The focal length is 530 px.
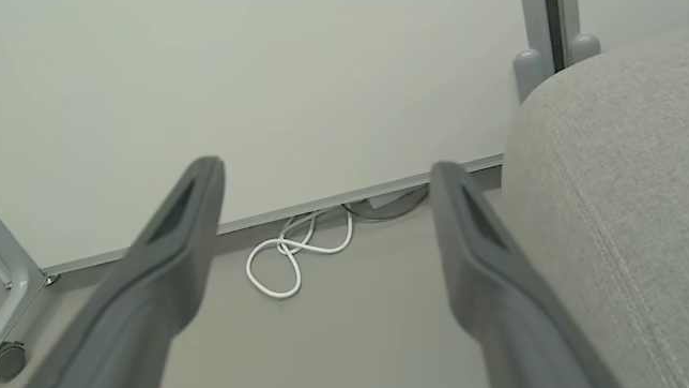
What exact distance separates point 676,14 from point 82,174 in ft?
3.101

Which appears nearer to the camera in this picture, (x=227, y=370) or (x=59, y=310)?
(x=227, y=370)

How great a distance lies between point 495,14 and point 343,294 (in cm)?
46.8

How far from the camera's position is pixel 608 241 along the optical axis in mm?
303

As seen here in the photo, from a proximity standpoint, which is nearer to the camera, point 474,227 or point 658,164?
point 474,227

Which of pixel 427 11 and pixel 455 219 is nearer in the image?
pixel 455 219

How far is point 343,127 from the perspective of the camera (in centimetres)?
81.8

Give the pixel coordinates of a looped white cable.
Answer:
(296,240)

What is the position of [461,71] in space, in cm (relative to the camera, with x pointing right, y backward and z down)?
(17.1, -76.2, -18.1)

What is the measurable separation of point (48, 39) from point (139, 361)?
816 millimetres

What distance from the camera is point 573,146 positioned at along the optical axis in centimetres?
37.4

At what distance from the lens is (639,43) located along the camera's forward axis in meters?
0.453

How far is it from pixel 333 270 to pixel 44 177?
1.704 feet

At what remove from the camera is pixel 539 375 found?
6.8 cm

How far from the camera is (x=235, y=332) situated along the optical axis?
824 mm

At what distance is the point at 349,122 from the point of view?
81.3 centimetres

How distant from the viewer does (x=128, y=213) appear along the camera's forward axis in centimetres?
92.4

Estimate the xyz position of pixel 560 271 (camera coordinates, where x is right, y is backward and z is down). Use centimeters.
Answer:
(13.6, -33.9, 4.9)
